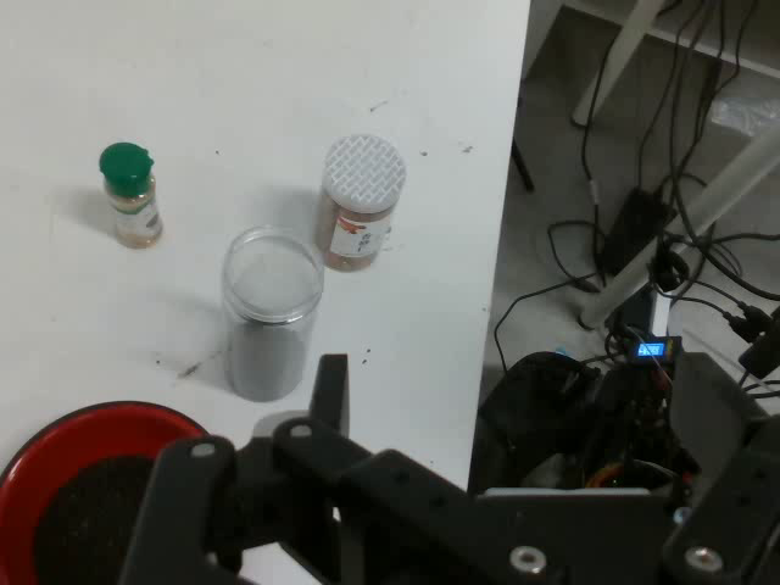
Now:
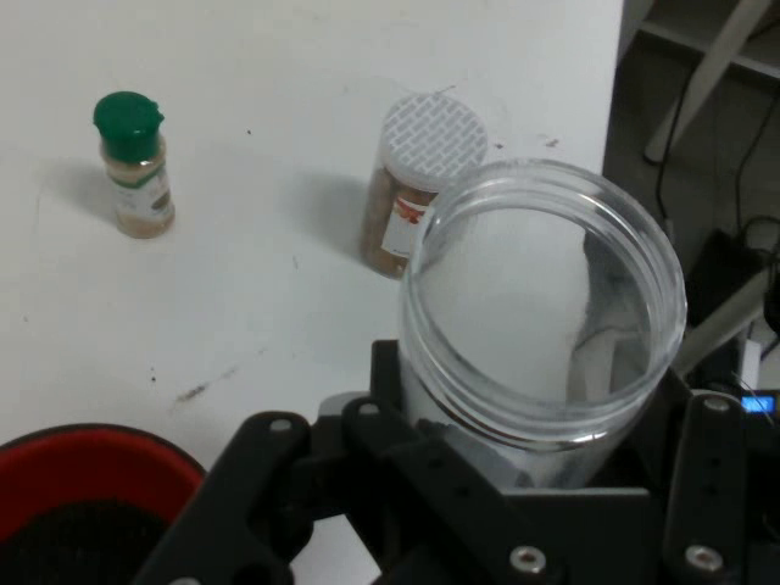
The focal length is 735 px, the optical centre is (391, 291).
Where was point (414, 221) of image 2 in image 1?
[354, 232]
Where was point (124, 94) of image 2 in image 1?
[124, 145]
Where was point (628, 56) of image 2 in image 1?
[558, 22]
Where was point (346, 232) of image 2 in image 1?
[302, 234]
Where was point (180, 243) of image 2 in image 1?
[169, 250]
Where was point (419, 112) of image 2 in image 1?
[353, 150]
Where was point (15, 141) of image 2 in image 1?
[25, 171]
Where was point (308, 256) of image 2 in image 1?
[272, 256]
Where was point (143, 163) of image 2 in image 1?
[138, 197]
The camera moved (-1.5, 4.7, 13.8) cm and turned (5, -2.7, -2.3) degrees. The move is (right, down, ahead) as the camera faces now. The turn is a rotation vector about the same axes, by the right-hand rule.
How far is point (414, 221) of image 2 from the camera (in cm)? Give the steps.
Same point in image 1: (354, 232)
Lens distortion: small
With the camera's turn undone = (354, 232) rotated by (-5, 2.7, 2.3) degrees = (390, 296)
Disparity in y = 296 - 221 = 75 px
Pixels from centre = 296 - 291 = 5 px
Depth = (focal length · move down - pixels from centre · move ahead) / disparity = (735 · 4.7 - 5 · 13.8) / 75 = (3454.5 - 69) / 75 = 3385.5 / 75 = 45.1 cm
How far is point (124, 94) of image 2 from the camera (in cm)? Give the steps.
Same point in image 1: (124, 145)
Lens distortion: small
With the camera's turn undone = (124, 145) rotated by (-5, 2.7, 2.3) degrees = (171, 203)
Disparity in y = 203 - 94 = 109 px
Pixels from centre = 203 - 291 = -88 px
Depth = (focal length · move down - pixels from centre · move ahead) / disparity = (735 · 4.7 - (-88) · 13.8) / 109 = (3454.5 - (-1214.4)) / 109 = 4668.9 / 109 = 42.8 cm
